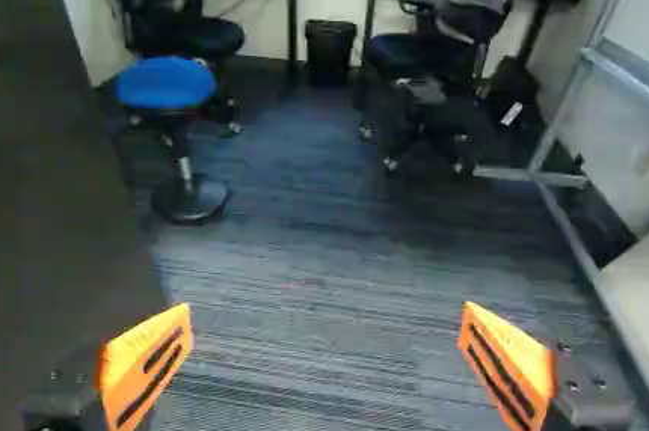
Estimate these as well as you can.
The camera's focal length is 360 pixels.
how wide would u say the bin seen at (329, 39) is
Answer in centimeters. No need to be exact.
31 cm
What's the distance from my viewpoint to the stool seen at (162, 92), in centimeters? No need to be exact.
117 cm
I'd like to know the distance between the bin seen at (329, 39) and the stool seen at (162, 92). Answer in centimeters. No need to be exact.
175 cm
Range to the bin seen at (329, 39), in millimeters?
2545 mm
